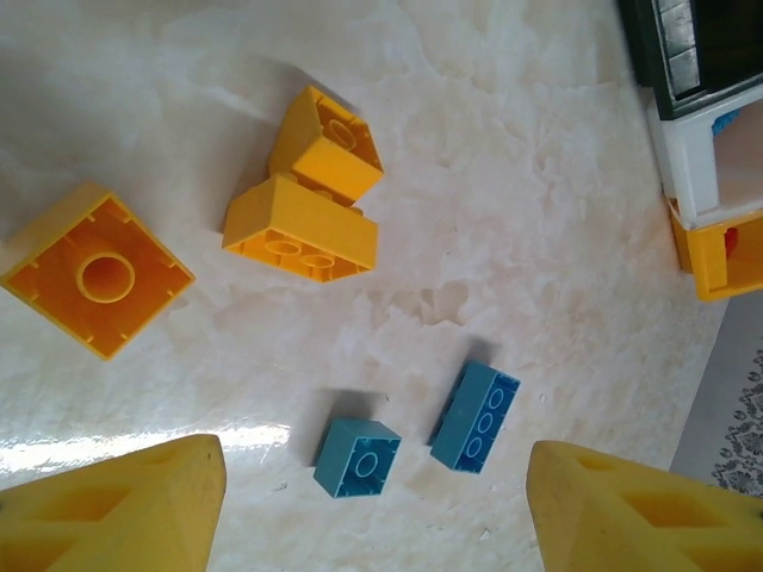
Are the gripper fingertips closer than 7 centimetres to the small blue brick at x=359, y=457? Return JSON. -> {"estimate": false}
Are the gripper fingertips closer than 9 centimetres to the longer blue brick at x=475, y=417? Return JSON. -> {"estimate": false}
